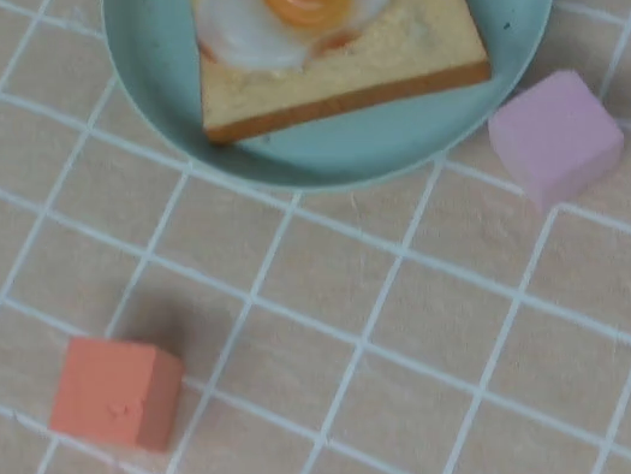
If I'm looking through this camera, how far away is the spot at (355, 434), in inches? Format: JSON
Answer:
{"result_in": 16.4}
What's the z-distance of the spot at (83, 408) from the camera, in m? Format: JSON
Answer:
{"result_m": 0.401}
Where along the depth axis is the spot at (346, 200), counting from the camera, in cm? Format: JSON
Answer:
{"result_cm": 44.2}
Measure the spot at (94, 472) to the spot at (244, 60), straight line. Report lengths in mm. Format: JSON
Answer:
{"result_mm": 173}
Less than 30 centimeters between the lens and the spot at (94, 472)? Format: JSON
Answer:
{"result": false}
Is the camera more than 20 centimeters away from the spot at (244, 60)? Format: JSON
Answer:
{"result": true}
